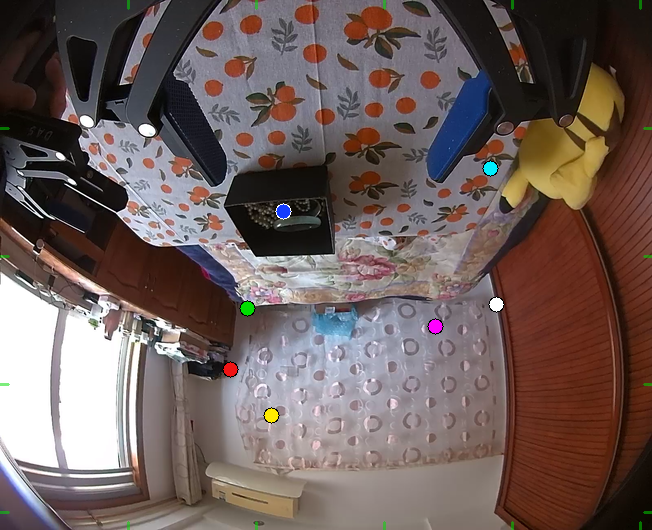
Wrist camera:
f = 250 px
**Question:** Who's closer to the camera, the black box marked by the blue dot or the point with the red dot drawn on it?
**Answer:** the black box marked by the blue dot

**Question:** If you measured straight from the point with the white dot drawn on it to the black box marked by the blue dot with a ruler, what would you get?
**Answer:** 1.30 meters

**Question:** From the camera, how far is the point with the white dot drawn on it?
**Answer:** 1.12 meters

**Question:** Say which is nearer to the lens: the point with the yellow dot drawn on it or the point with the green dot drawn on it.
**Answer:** the point with the yellow dot drawn on it

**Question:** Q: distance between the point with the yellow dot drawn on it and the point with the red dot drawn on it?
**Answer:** 0.58 meters

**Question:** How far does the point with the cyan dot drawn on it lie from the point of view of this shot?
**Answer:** 0.28 meters

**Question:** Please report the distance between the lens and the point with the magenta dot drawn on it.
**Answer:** 1.94 meters

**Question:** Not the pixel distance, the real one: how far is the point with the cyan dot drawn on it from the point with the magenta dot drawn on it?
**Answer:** 1.96 meters

